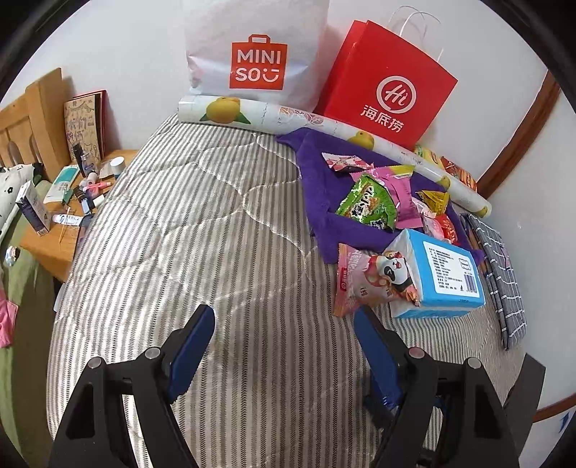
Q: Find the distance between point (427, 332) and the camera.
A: It's about 0.221 metres away.
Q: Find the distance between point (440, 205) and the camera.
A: It's about 0.336 metres away.
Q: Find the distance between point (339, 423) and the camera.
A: It's about 0.147 metres away.
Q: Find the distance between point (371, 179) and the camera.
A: It's about 0.255 metres away.
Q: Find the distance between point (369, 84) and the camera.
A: It's about 0.300 metres away.
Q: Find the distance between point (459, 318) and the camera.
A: It's about 0.253 metres away.
